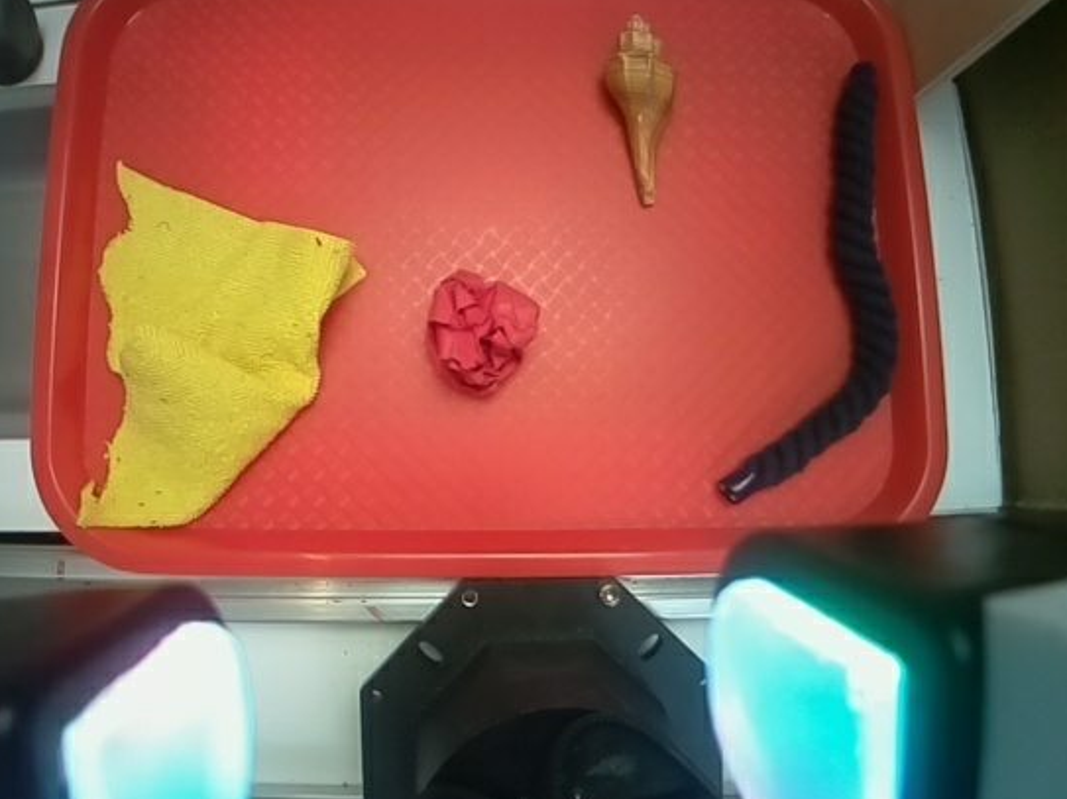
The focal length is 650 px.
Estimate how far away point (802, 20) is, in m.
0.312
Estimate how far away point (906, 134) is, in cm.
29.1
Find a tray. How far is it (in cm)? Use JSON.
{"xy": [474, 548], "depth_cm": 28.0}
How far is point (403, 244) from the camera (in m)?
0.301
